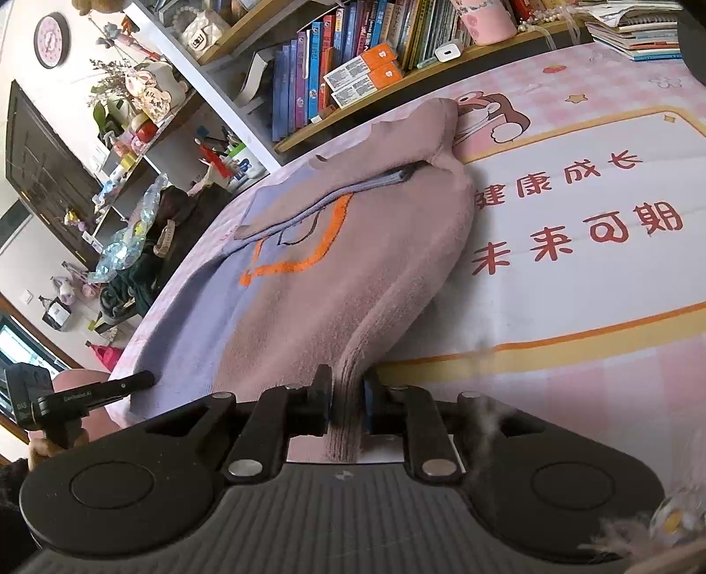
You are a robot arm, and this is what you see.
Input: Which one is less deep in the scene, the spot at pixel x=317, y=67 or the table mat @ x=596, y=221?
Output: The nearer one is the table mat @ x=596, y=221.
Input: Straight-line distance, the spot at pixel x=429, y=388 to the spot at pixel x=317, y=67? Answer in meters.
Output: Estimated: 0.702 metres.
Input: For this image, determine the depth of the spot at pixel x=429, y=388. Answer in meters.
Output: 0.149 metres, roughly.
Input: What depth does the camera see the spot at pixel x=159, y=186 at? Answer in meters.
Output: That's 0.760 metres.
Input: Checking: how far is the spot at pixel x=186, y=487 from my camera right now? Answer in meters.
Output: 0.048 metres, roughly.
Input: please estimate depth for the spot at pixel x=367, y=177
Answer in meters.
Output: Approximately 0.272 metres.
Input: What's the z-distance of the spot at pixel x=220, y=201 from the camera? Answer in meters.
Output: About 0.848 metres.
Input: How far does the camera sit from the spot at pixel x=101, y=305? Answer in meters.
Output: About 0.835 metres from the camera.
